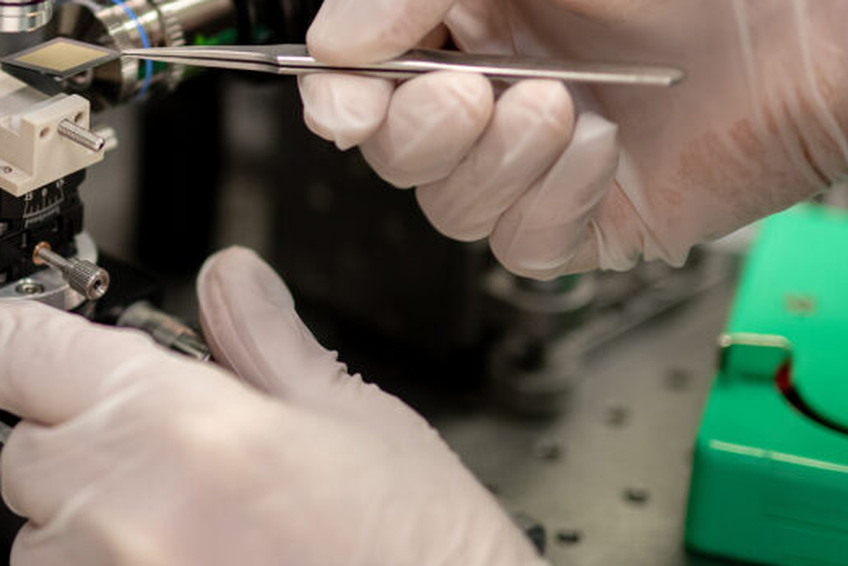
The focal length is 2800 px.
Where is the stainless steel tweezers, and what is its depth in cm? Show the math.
Position in the image: (411, 64)
Edges: (122, 54), (681, 74)
Size in the image = √((681 − 122)² + (74 − 54)²) = 559 px
Actual size ≈ 12.7 cm
Distance = focal length × actual size ÷ size in the image = 2800 × 12.7 ÷ 559 = 63.6 cm
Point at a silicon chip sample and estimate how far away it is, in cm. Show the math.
Position in the image: (57, 60)
Edges: (0, 65), (121, 54)
Size in the image = √((121 − 0)² + (65 − 54)²) = 121 px
Actual size ≈ 2.6 cm
Distance = focal length × actual size ÷ size in the image = 2800 × 2.6 ÷ 121 = 60.2 cm
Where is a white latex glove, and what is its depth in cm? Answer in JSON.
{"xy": [233, 485], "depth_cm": 56.2}
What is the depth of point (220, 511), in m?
0.562
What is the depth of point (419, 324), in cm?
78.8
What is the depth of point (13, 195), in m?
0.596
